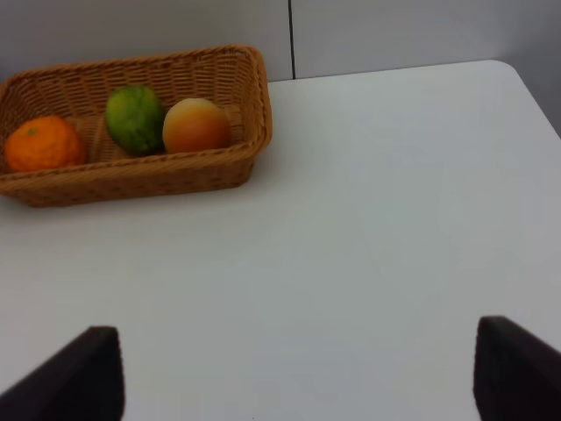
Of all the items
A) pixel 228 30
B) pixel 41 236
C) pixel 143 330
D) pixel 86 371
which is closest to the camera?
pixel 86 371

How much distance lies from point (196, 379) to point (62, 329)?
0.417 ft

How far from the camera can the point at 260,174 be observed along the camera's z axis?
1.857 feet

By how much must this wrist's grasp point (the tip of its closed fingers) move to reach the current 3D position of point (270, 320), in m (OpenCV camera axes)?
(-0.013, 0.060, 0.321)

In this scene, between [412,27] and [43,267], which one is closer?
[43,267]

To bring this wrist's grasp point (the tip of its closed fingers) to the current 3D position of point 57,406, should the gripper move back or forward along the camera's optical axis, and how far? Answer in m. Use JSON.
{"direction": "back", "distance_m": 0.030}

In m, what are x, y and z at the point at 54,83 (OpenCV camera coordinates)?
(-0.267, -0.150, 0.632)

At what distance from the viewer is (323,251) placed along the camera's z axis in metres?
0.489

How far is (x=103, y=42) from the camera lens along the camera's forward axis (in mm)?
642

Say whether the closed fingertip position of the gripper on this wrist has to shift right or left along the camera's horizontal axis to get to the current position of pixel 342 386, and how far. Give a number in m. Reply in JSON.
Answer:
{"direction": "right", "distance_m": 0.042}

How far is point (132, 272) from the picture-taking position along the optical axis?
485mm

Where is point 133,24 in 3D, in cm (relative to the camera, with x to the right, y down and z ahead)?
(-17.3, -21.8, 62.7)

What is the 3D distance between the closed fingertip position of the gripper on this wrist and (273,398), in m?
0.296

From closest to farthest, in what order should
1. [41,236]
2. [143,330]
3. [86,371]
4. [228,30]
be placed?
1. [86,371]
2. [143,330]
3. [41,236]
4. [228,30]

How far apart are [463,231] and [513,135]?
160mm

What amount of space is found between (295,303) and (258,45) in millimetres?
350

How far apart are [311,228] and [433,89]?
0.271 m

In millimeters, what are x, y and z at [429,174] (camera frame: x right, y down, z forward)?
(151, -39, 552)

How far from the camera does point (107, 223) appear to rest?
53.0 centimetres

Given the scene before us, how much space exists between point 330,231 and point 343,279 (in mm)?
57

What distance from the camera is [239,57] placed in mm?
631

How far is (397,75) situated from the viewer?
680 millimetres

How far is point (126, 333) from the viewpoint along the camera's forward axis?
1.448ft

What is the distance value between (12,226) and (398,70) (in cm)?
48.5

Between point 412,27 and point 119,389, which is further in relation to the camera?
point 412,27

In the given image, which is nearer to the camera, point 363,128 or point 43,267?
point 43,267

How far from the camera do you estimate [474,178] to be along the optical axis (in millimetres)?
543
